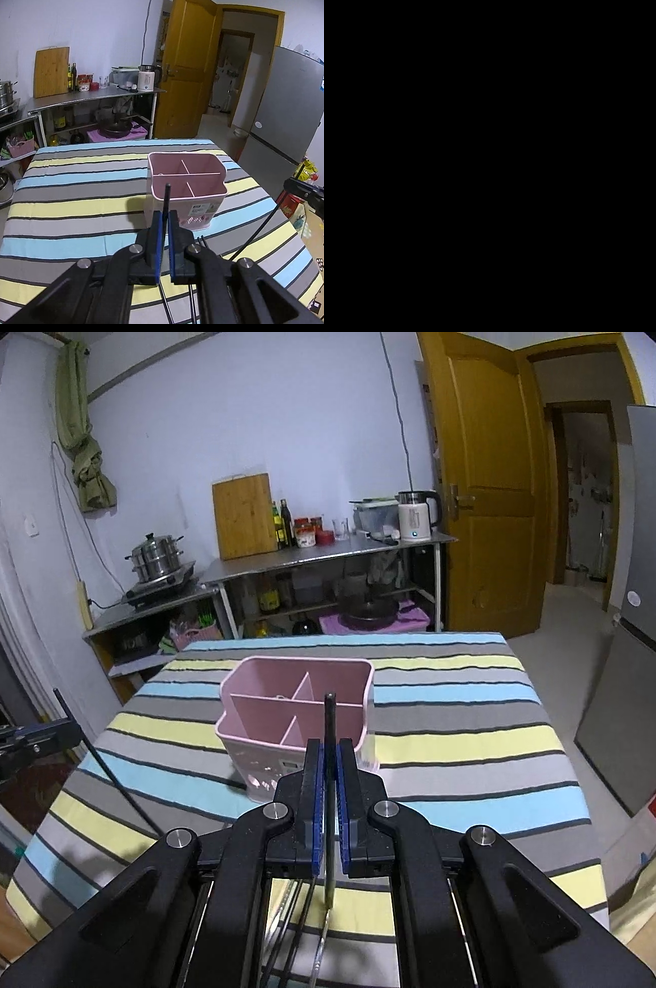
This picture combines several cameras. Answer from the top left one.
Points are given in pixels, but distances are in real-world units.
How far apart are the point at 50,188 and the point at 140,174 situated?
0.838ft

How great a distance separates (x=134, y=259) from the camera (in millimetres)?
70

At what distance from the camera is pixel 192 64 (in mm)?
1613

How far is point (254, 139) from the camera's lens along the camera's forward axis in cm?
118.1

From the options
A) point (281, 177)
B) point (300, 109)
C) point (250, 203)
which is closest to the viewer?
point (250, 203)

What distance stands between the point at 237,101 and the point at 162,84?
77.20 inches

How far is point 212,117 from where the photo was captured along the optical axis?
3437 millimetres

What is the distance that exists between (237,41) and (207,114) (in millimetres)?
1799

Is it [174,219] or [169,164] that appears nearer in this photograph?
[174,219]

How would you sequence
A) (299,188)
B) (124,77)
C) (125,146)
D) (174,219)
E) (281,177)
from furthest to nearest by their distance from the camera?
1. (124,77)
2. (281,177)
3. (125,146)
4. (299,188)
5. (174,219)

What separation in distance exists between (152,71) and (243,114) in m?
2.213

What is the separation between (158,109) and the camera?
1.667 m

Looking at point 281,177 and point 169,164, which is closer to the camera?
point 169,164

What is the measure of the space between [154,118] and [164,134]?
270 millimetres

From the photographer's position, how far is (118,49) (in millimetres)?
1354

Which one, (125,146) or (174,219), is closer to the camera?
(174,219)

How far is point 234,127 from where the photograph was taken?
301.0cm

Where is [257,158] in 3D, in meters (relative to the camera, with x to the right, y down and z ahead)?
(0.770, -0.042, 1.200)

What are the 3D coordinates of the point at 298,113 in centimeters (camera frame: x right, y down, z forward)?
(93.7, -35.6, 84.0)

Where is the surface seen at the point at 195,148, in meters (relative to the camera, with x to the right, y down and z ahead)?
(0.136, -0.058, 0.668)

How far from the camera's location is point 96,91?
1.277m

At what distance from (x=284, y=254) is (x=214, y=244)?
0.203m

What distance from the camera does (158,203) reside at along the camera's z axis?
0.879 feet
